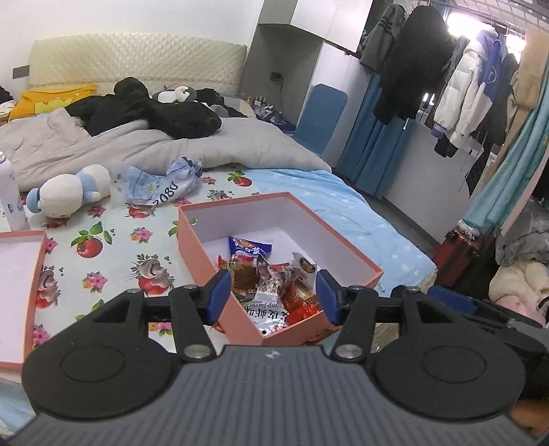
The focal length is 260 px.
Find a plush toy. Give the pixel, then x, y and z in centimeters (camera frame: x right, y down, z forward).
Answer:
(65, 190), at (-50.4, -6.0, 46.6)

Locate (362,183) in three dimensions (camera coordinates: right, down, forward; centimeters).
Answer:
(88.2, -32.5, 245.9)

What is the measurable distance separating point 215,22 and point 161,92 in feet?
2.654

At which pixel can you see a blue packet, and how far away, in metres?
(249,246), 0.591 metres

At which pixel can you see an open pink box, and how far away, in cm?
[343,240], 55.2 cm

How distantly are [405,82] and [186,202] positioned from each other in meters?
1.334

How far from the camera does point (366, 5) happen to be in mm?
1524

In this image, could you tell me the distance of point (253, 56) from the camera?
6.190ft

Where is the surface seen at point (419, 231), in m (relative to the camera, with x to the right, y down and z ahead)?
(1.384, 0.153, 2.172)

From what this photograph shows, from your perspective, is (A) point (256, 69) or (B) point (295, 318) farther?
(A) point (256, 69)

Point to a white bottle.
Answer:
[12, 199]

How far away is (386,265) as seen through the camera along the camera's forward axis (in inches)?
27.88

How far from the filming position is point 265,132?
3.876 ft

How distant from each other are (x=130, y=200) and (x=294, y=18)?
1.649m

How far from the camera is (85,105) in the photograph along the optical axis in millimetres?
896

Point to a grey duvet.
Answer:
(137, 144)

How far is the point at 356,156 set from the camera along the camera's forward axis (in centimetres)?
247.7

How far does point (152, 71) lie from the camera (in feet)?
5.055

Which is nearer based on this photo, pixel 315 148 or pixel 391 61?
pixel 391 61

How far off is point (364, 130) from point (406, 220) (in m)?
0.984

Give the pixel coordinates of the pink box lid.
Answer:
[21, 271]

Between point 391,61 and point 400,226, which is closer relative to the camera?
point 391,61

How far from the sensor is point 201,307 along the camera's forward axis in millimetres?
94
